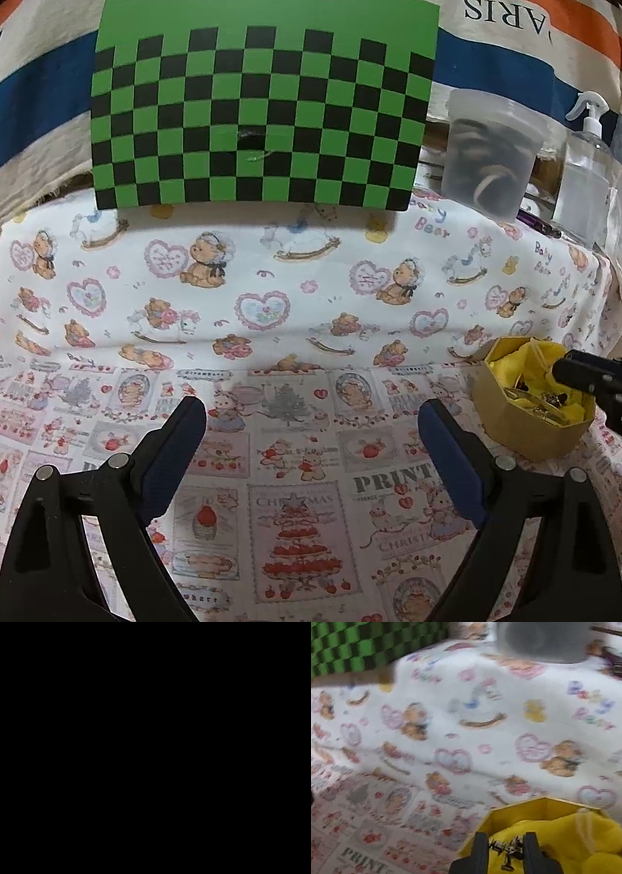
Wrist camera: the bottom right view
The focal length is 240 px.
(1) Assess if point (535, 720) is at a larger distance from the camera than point (440, 808).
[a] Yes
[b] No
Solution: [b]
(2) Assess if point (479, 664) is at a larger distance from the camera than point (407, 767).
[a] Yes
[b] No
Solution: [b]
(3) Assess if point (565, 866) is at a larger distance from the camera than point (531, 752).
[a] No
[b] Yes
Solution: [a]
